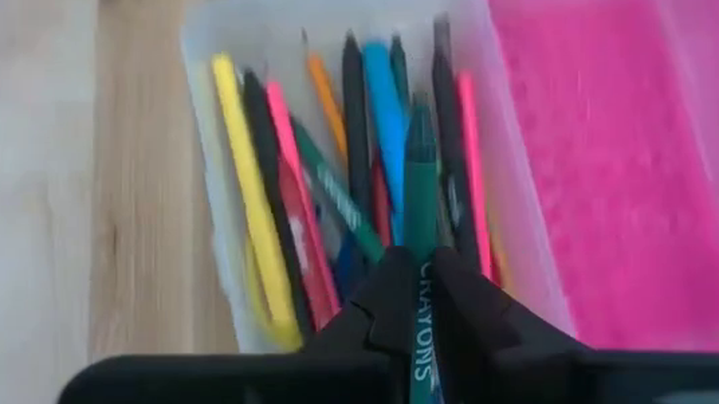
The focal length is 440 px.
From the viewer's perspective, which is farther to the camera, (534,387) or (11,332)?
(11,332)

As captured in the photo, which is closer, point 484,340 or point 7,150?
point 484,340

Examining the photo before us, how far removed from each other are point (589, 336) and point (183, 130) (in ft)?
0.74

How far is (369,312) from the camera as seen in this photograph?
0.07 meters

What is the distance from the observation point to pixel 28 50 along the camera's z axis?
20.3 centimetres

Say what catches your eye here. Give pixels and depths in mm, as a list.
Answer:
- marker (420, 235): 99 mm

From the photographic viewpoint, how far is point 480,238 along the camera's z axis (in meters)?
0.19

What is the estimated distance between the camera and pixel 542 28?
231mm

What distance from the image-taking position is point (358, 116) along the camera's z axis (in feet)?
0.66

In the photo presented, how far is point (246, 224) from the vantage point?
0.680 ft

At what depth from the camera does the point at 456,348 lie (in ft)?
0.23

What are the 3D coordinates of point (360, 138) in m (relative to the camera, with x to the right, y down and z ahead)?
(0.000, -0.029, 0.197)

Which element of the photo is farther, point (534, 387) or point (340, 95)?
point (340, 95)

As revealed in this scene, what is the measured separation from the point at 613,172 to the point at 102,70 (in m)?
0.26

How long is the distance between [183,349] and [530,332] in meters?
0.18

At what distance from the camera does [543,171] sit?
0.741 feet

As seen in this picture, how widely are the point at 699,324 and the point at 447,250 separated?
20.9cm

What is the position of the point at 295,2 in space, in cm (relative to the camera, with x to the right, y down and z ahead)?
(-3.2, -10.2, 22.0)
